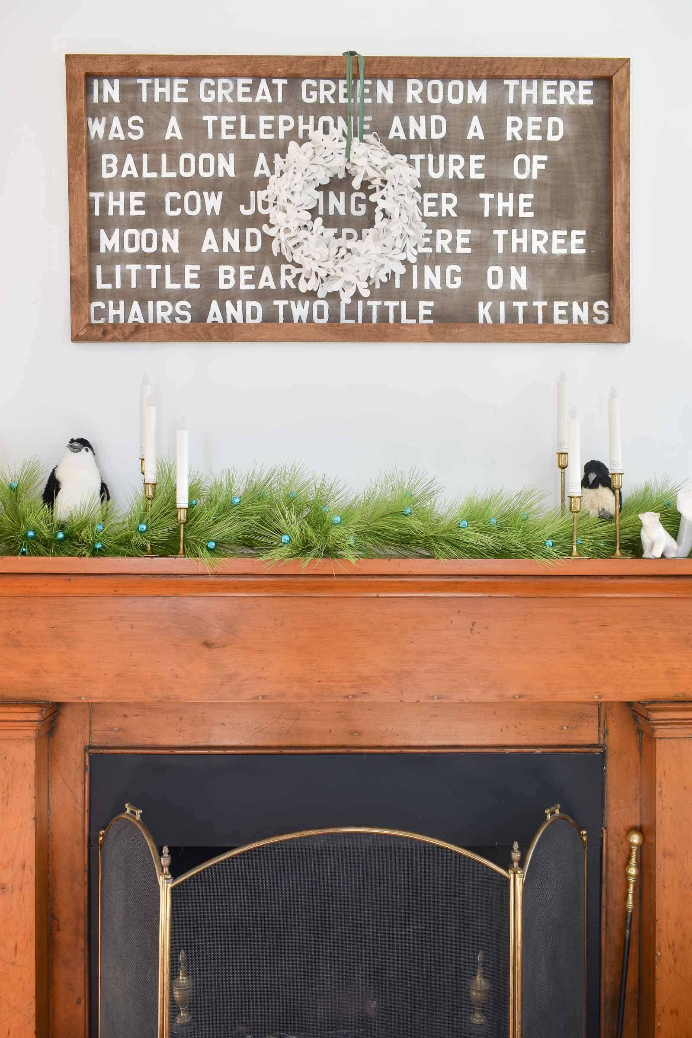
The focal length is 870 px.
From the white taper candle at [181, 467] to the green ribbon hanger at [360, 97] it is 0.92 metres.
End to end, the brass candlestick holder at [617, 510] spans about 0.17 metres.
The actual length of the white taper candle at [181, 467] is close to 0.17 metres.
The true width of the penguin figurine at [75, 481] is 0.13 metres.
To grasp the green ribbon hanger at [360, 97], the gripper must open about 0.03 metres.
Measured across, the white wreath at [324, 241] comes to 0.35 metres.
Judging from the image, the green ribbon hanger at [360, 97] is about 0.24 metres long.
Measured in 3D, the distance from the penguin figurine at [75, 481] to the wooden picture frame at [335, 328] is 0.66 metres.
